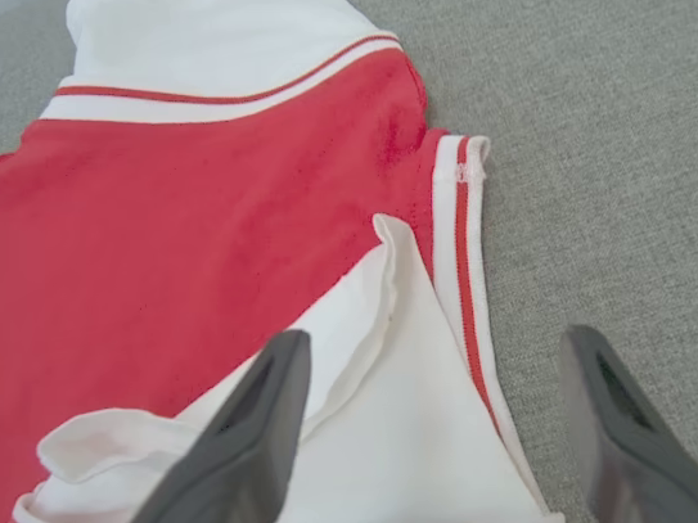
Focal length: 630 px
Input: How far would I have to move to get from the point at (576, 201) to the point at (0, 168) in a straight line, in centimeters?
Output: about 23.2 cm
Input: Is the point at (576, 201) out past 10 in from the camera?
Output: no
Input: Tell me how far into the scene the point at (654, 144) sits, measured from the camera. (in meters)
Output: about 0.185 m
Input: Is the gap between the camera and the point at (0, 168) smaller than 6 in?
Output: no
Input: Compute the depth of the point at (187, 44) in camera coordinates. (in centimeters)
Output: about 28.5 cm
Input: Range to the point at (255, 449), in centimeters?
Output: about 8.3 cm
